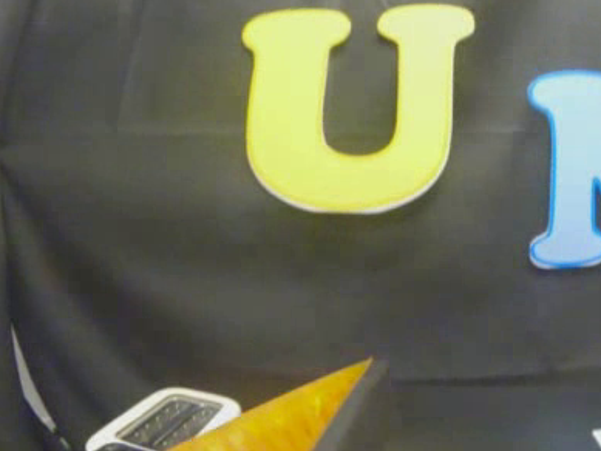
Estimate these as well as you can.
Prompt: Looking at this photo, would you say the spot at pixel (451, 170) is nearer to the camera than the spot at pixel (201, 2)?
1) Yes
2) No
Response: 1) Yes

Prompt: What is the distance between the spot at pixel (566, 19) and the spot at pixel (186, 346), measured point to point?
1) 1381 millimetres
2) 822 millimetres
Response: 2) 822 millimetres

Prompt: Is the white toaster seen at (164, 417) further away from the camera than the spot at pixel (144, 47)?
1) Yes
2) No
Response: 2) No

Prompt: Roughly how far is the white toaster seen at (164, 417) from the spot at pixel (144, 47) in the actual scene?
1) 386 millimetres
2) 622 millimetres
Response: 2) 622 millimetres

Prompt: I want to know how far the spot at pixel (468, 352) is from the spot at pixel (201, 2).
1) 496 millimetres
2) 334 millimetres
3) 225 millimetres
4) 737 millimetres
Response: 4) 737 millimetres

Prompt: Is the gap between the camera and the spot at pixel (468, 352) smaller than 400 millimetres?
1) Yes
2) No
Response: 2) No

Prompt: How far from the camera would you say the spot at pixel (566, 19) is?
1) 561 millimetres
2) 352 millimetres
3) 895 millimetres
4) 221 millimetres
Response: 1) 561 millimetres

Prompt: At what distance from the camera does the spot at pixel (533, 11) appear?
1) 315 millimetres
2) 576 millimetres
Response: 2) 576 millimetres

